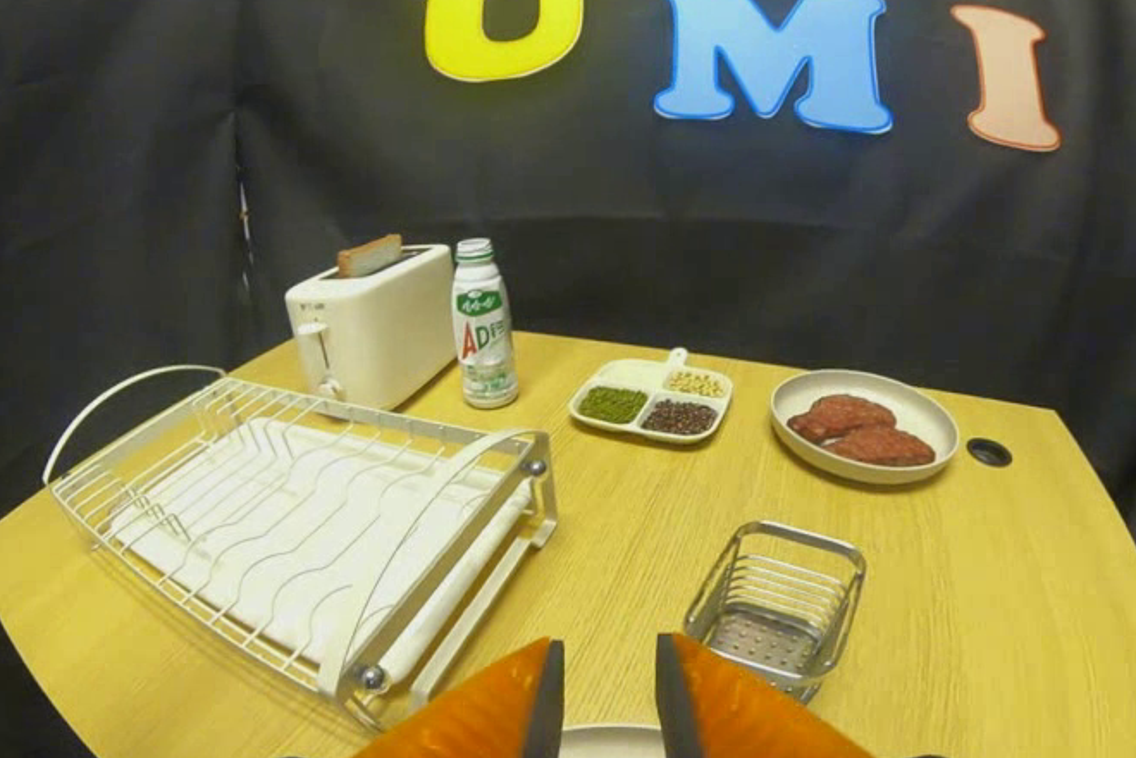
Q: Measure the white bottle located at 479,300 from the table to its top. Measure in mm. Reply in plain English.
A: It's 183 millimetres tall.
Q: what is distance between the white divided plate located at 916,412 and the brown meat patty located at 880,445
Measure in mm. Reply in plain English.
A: About 105 millimetres apart.
